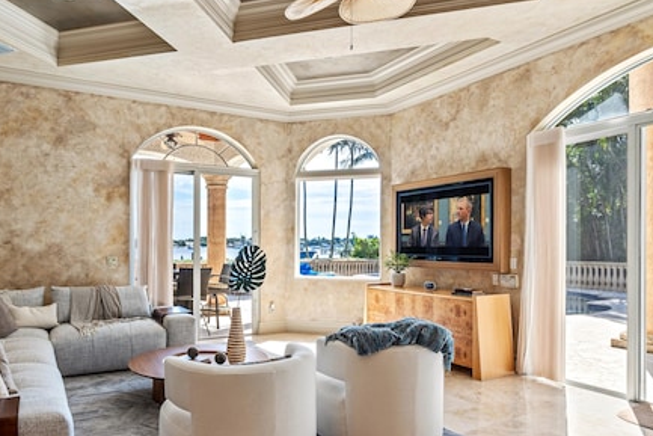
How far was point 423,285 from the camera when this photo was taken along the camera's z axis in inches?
232

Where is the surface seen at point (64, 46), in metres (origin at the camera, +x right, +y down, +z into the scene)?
(-2.74, -1.78, 4.81)

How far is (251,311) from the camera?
677cm

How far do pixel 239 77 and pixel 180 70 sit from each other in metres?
0.69

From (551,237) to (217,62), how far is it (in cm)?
370

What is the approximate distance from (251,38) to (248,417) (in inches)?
132

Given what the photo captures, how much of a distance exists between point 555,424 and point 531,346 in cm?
131

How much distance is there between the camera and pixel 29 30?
174 inches

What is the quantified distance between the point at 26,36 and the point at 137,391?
352 cm

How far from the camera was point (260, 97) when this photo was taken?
6208 mm

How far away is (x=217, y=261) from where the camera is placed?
657 cm

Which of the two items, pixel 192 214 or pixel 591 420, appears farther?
pixel 192 214

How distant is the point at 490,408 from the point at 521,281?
60.6 inches

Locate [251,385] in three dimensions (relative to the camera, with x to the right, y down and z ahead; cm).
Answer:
(-37, 82, 221)

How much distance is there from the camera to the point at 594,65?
14.4 feet

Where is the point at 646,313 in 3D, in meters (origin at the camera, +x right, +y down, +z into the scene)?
(2.66, 0.81, 4.11)

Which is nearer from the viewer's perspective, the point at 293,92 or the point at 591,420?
the point at 591,420

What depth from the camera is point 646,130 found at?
4.18 meters

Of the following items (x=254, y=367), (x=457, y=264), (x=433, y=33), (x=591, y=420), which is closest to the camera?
(x=254, y=367)

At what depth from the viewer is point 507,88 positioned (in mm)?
5173

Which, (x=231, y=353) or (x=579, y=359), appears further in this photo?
(x=579, y=359)

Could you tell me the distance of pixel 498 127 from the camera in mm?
5262

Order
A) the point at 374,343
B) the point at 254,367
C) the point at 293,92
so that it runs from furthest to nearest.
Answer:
the point at 293,92
the point at 374,343
the point at 254,367
